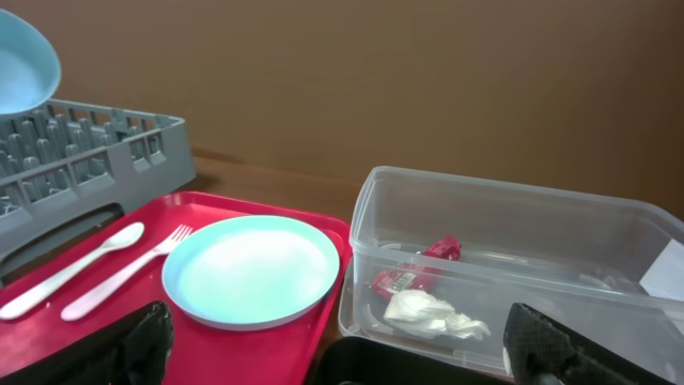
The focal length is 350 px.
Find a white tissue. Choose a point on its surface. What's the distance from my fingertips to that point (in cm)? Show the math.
Where the fingertips would meet: pixel (338, 318), depth ≈ 9.5 cm
White tissue: pixel (421, 314), depth ≈ 29.6 cm
Ahead = object depth - fingertip depth = 29.6 - 9.5 = 20.1 cm
Right of the fingertips ≈ 7.1 cm
Down from the fingertips ≈ 7.1 cm
Straight-line distance = sqrt(ahead^2 + right^2 + down^2) = sqrt(20.1^2 + 7.1^2 + 7.1^2) = 22.5 cm
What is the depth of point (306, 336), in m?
0.312
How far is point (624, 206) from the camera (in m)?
0.376
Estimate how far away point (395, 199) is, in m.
0.429
